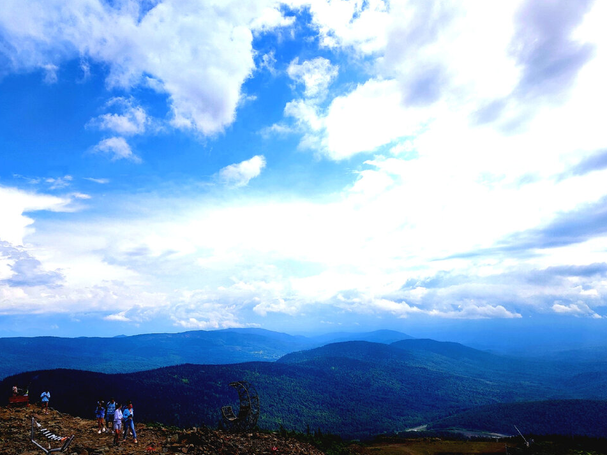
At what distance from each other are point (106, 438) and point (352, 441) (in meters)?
33.4

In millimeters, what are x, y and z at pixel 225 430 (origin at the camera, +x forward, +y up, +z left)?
(26530, -15441, 5987)

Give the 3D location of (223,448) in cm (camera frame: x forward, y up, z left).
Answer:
(2007, -1273, 465)

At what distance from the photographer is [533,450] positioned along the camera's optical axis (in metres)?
40.2

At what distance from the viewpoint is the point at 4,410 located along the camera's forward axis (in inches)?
973

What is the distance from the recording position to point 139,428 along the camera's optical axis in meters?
23.6

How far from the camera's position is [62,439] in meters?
18.8

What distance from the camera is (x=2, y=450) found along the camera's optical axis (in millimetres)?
17135

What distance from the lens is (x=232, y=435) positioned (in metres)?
23.5

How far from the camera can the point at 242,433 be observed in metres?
24.8

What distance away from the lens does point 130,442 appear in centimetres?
1985

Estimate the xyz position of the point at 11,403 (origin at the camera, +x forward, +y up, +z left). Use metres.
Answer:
(26.79, -14.02, 23.11)

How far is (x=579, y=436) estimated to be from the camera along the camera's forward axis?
59.2 m

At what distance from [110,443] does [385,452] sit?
26.6m

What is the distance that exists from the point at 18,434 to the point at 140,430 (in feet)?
22.5

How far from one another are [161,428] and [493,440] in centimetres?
4606

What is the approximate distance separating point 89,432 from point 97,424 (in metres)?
2.76
